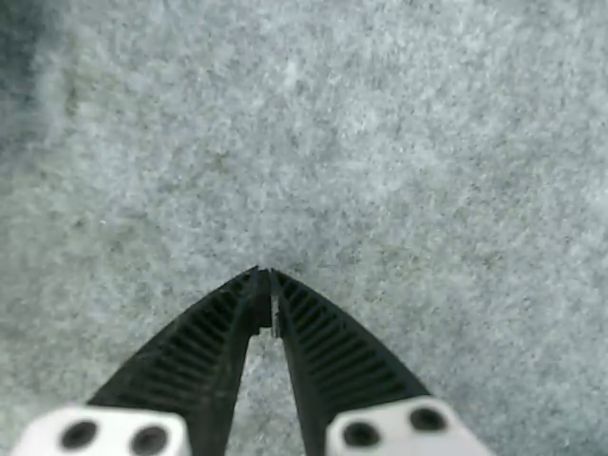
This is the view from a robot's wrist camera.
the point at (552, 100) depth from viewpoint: 13.0 centimetres
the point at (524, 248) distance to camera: 13.9 centimetres
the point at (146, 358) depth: 9.2 centimetres
